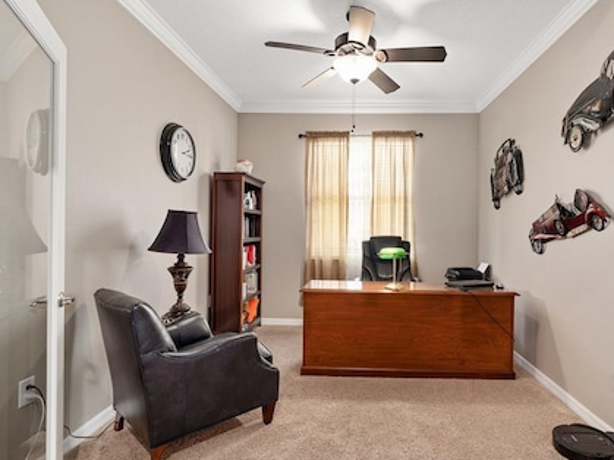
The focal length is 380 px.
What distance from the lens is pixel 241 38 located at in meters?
3.25

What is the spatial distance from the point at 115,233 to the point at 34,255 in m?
1.03

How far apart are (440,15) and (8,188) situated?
276 centimetres

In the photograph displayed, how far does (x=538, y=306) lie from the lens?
289 centimetres

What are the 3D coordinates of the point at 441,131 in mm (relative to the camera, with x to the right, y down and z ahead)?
(1737, -1258, 4580)

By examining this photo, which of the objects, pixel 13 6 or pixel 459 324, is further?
pixel 459 324

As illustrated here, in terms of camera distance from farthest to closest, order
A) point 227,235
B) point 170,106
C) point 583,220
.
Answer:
1. point 227,235
2. point 170,106
3. point 583,220

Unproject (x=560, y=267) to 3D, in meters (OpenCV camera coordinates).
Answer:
(1.86, 0.27, 2.54)

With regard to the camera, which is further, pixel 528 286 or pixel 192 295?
pixel 192 295

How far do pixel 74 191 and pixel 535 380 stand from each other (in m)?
3.51

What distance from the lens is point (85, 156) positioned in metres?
2.35

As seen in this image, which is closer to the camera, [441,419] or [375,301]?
[441,419]

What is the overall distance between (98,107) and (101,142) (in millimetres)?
210

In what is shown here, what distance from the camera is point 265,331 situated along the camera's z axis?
4.60 m

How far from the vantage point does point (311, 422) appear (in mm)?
2372

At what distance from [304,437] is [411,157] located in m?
3.46

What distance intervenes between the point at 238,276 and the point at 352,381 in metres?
1.67

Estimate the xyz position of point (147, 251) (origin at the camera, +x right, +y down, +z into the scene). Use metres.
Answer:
(-1.17, 0.16, 3.02)

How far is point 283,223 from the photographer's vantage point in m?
4.93

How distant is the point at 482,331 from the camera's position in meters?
2.89

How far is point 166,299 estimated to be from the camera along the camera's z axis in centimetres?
330

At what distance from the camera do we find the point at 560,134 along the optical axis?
255 centimetres

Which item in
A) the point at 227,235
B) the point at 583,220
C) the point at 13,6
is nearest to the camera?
the point at 13,6
